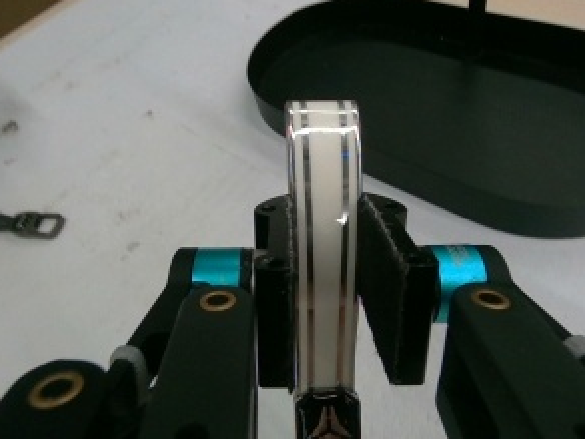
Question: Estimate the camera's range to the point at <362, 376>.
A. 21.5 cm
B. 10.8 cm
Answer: A. 21.5 cm

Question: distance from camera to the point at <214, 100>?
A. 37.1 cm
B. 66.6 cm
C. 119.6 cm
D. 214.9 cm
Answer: A. 37.1 cm

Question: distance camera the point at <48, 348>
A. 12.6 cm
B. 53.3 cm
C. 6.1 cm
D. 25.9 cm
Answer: D. 25.9 cm

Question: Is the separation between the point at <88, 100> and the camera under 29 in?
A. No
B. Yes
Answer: B. Yes

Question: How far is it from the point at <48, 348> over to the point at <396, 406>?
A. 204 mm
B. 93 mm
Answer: A. 204 mm

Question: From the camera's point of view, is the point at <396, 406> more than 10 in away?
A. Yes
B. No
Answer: B. No

